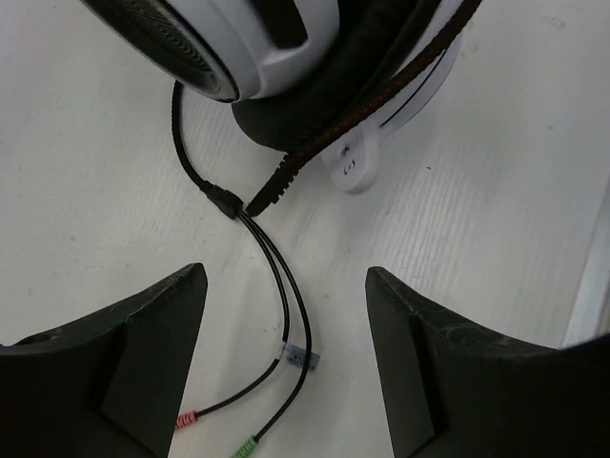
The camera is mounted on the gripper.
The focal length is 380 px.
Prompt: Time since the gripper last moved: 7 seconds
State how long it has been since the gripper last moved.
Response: It has been 7 seconds since the gripper last moved.

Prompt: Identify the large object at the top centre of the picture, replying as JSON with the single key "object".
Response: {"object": "headset"}

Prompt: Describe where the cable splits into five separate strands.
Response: The cable splits into two strands, not five, at a black joint left of the picture's centre.

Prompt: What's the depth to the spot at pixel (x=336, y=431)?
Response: 20.5 centimetres.

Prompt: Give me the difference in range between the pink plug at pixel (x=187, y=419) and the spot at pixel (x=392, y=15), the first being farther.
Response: 11.9 centimetres.

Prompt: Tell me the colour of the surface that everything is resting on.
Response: The surface is white or light grey.

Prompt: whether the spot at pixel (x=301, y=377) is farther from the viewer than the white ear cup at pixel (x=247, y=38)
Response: Yep.

